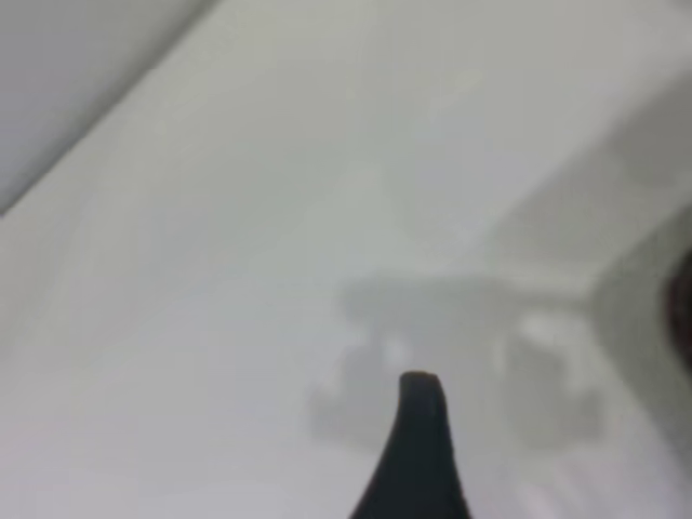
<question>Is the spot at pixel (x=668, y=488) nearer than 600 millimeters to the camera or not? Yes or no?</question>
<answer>Yes</answer>
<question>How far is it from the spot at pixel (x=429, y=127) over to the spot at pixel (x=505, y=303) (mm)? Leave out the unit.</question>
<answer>114</answer>
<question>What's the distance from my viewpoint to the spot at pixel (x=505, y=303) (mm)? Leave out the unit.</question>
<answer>381</answer>
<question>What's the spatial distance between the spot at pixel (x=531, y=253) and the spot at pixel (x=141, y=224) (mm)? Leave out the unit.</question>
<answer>240</answer>
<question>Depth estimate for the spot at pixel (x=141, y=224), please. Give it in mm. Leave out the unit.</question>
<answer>421</answer>
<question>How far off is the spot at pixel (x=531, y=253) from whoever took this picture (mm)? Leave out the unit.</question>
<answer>381</answer>
